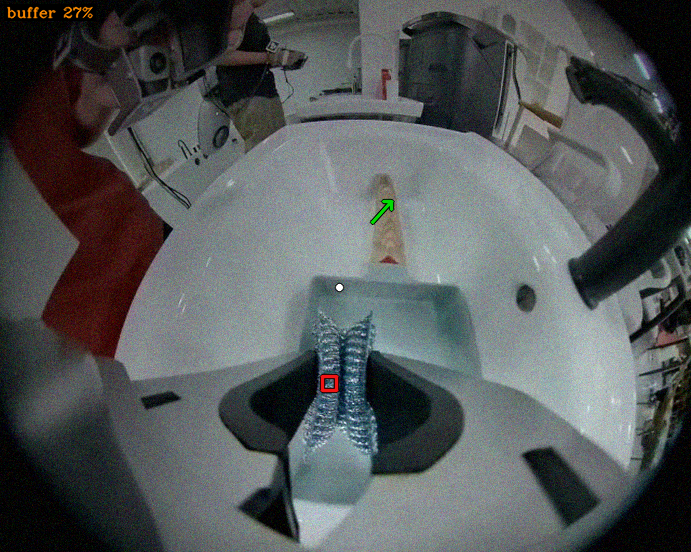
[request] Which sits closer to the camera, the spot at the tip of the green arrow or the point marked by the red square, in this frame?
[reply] The point marked by the red square
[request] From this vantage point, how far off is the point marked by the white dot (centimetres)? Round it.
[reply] 17 centimetres
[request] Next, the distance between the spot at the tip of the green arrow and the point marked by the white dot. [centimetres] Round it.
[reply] 13 centimetres
